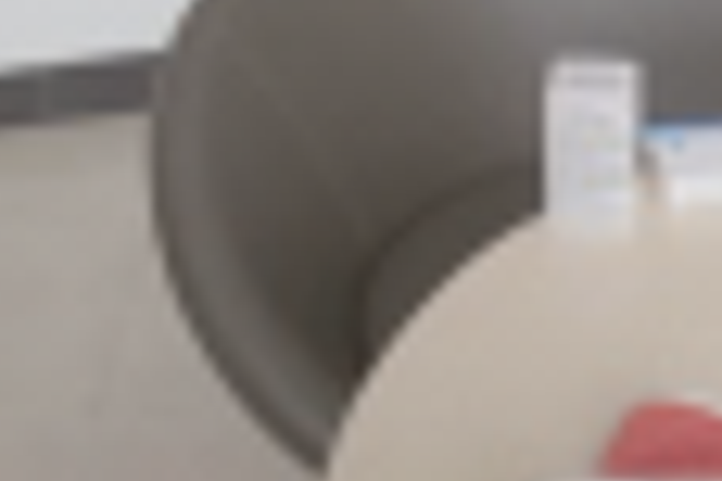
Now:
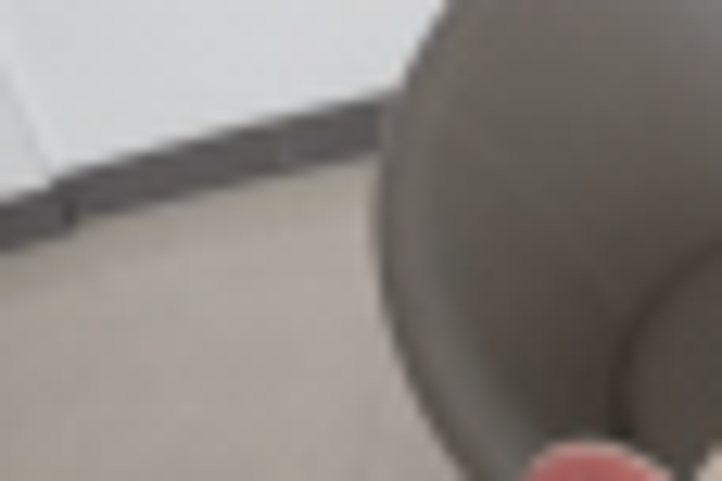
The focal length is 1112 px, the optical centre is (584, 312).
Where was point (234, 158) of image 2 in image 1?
out of view
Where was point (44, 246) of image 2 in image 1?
out of view
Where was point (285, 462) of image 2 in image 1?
[25, 390]
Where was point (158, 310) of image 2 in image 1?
out of view
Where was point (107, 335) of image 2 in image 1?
out of view
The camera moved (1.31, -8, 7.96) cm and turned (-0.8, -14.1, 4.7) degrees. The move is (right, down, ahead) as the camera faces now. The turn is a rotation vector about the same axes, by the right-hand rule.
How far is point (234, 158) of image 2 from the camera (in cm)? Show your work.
Match in image 1: out of view, so can't triangulate
Depth by eye ≈ 251.8 cm
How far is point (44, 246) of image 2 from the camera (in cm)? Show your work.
Match in image 1: out of view, so can't triangulate
Depth by eye ≈ 258.6 cm
